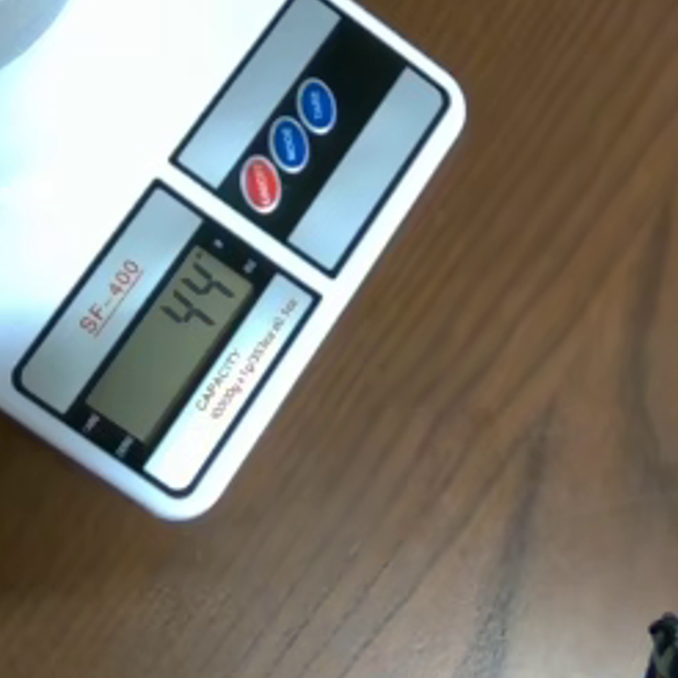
true length of the display at column 191, row 315	5.2 centimeters
gripper opening for the display at column 191, row 315	1.9 centimeters
the scale at column 106, row 221 distance to camera	23.6 centimeters
the display at column 191, row 315 camera range	23.7 centimeters
